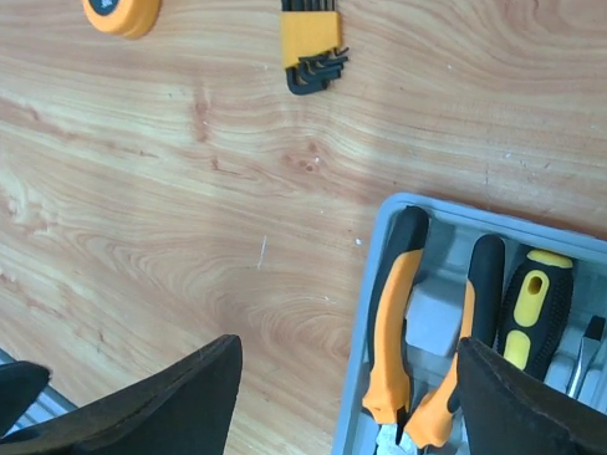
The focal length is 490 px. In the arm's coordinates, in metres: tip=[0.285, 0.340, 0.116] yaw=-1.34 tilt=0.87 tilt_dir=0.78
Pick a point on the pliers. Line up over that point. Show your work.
Pliers: at (406, 433)
Going straight down, the gripper lands at: (449, 306)
Gap right in the picture ≈ -0.018 m
Gap up in the picture ≈ -0.064 m
Picture right, in the arm's axes = (cos(yaw), sin(yaw)) = (cos(-1.34), sin(-1.34)) = (0.229, -0.973)
Picture up, in the arm's axes = (-sin(yaw), cos(yaw)) = (0.973, 0.229)
Move = gap right * picture right + gap up * picture up = -0.018 * (0.229, -0.973) + (-0.064) * (0.973, 0.229) = (-0.066, 0.003) m
New position = tip + move = (0.285, 0.340) + (-0.066, 0.003) = (0.219, 0.343) m
Distance to move = sqrt((-0.066)^2 + 0.003^2) = 0.066 m
Lined up before moving (within 0.02 m)? 0.066 >= 0.02, so no
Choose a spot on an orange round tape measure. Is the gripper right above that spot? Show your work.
Orange round tape measure: at (127, 15)
Going straight down, the gripper lands at: (449, 306)
Gap right in the picture ≈ -0.217 m
Gap up in the picture ≈ 0.164 m
Picture right, in the arm's axes = (cos(yaw), sin(yaw)) = (cos(-1.34), sin(-1.34)) = (0.229, -0.973)
Picture up, in the arm's axes = (-sin(yaw), cos(yaw)) = (0.973, 0.229)
Move = gap right * picture right + gap up * picture up = -0.217 * (0.229, -0.973) + 0.164 * (0.973, 0.229) = (0.110, 0.249) m
New position = tip + move = (0.285, 0.340) + (0.110, 0.249) = (0.395, 0.589) m
Distance to move = sqrt(0.110^2 + 0.249^2) = 0.272 m
Lined up (within 0.02 m)? 0.272 >= 0.02, so no
